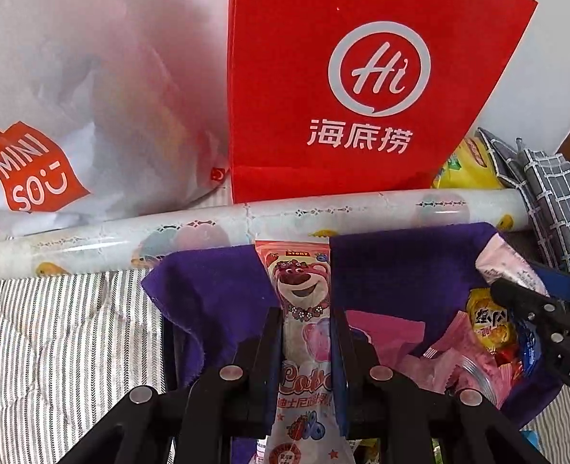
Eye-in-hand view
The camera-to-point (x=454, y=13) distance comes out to 14.4 cm.
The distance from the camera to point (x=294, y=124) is 22.9 cm.
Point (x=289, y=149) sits 25.0 cm from the camera.
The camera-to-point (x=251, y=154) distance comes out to 24.9 cm.
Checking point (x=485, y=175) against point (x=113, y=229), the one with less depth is point (x=113, y=229).
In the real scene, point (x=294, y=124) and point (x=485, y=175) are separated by 28.4 cm, point to point.
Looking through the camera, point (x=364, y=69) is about 19.1 cm away.
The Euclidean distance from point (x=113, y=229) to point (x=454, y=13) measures 31.0 cm.
